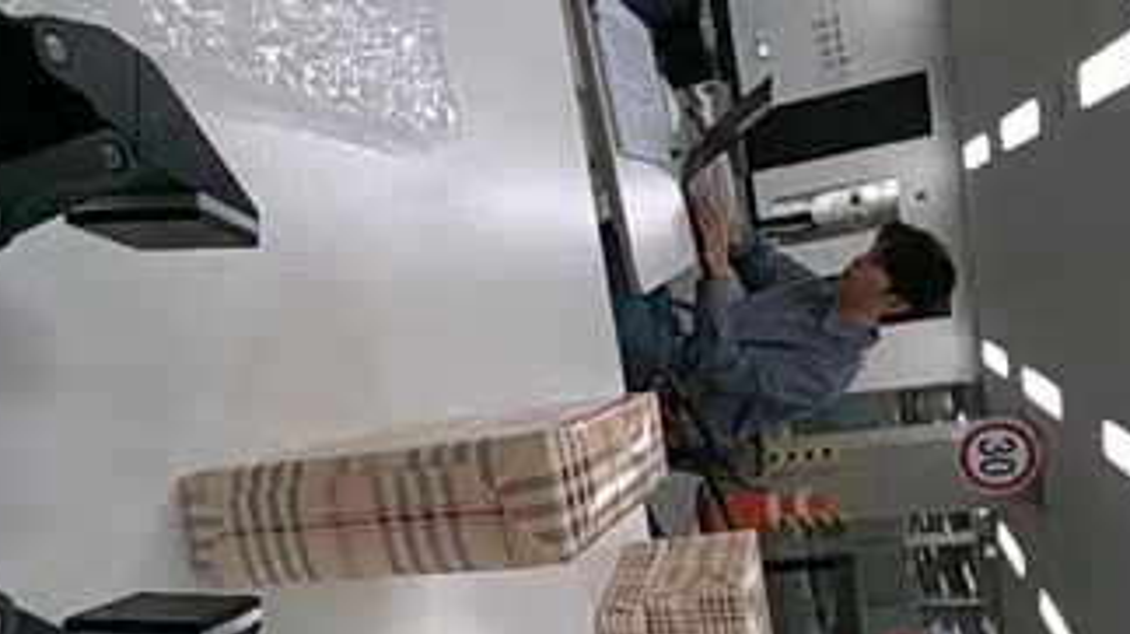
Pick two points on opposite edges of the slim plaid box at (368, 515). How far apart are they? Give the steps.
Actual size ≈ 13.5 cm
Edges: (188, 544), (665, 468)
Size in the image = √((665 − 188)² + (544 − 468)²) = 483 px
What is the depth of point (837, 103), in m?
7.094
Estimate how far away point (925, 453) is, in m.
5.312
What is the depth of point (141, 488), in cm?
18.4
